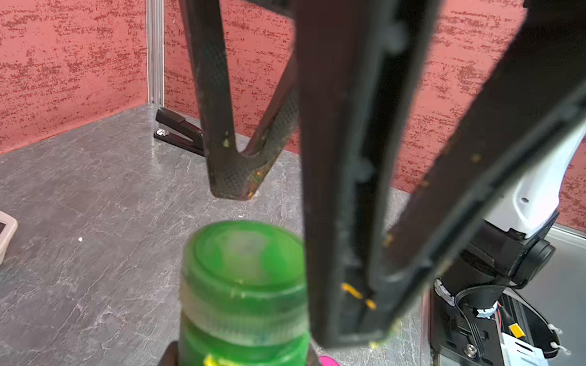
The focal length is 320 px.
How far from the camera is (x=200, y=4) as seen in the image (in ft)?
0.266

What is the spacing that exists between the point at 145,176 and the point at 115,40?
37.1 centimetres

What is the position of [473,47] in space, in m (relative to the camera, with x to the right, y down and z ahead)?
(0.311, -0.226, 0.629)

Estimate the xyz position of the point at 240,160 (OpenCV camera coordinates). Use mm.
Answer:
(-17, -7, 99)

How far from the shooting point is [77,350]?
0.286 m

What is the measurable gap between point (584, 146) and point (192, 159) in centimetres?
69.6

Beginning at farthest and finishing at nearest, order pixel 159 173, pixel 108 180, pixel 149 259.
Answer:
pixel 159 173, pixel 108 180, pixel 149 259

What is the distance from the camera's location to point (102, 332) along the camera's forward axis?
0.307 m

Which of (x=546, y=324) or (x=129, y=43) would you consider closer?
(x=546, y=324)

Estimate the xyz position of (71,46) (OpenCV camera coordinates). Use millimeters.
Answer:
(-461, -266, 592)

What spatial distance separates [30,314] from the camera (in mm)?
299

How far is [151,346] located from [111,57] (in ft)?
2.135

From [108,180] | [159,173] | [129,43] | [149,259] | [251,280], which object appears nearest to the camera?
[251,280]

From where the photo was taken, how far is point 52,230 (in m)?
0.392

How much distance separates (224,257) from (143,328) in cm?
31.8

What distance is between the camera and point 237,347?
64 millimetres

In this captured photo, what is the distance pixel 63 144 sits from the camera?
56.5cm

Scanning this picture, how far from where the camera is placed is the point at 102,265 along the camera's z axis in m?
0.371

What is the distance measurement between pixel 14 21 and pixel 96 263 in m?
0.446

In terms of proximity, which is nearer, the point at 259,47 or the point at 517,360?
the point at 517,360

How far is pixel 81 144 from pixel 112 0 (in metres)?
0.321

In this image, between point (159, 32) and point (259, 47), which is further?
point (159, 32)

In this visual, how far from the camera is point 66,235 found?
39.2cm
